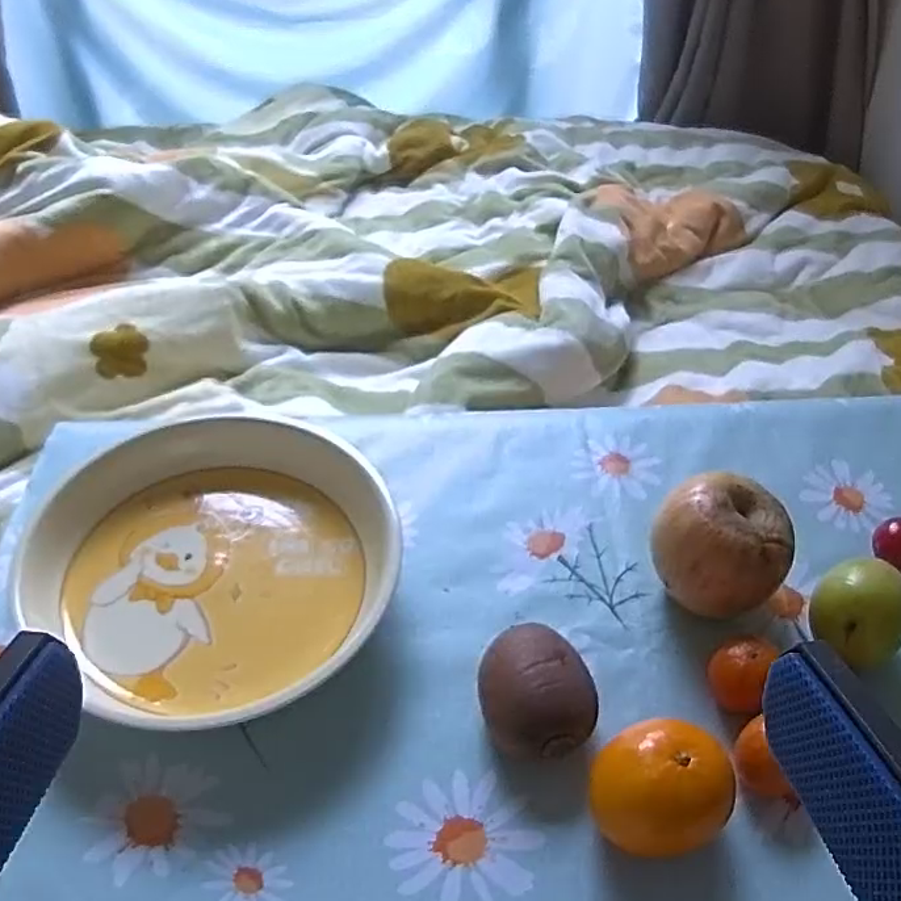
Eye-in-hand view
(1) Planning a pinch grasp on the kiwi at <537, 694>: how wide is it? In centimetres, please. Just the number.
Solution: 5
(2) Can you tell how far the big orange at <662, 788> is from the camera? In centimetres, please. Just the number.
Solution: 27
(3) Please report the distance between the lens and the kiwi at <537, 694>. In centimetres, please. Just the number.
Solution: 31
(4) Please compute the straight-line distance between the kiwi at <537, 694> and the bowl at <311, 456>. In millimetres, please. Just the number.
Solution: 188
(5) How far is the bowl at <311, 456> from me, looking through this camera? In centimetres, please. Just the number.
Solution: 44
